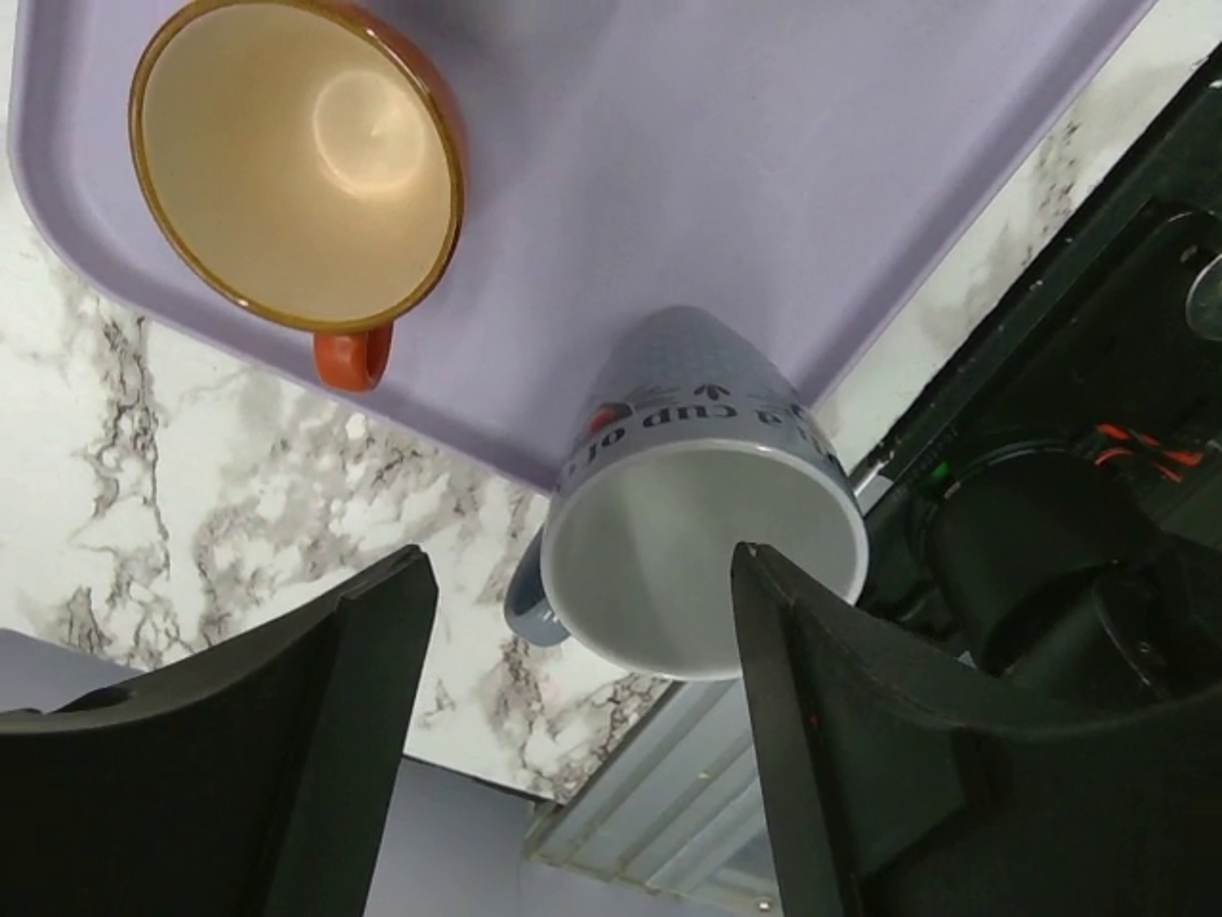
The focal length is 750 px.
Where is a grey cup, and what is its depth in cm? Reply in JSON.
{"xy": [697, 526], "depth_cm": 18.7}
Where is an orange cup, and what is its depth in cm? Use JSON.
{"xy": [296, 163], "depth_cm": 18.1}
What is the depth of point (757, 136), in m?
0.191
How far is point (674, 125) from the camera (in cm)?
19.0
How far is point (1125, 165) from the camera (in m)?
0.197
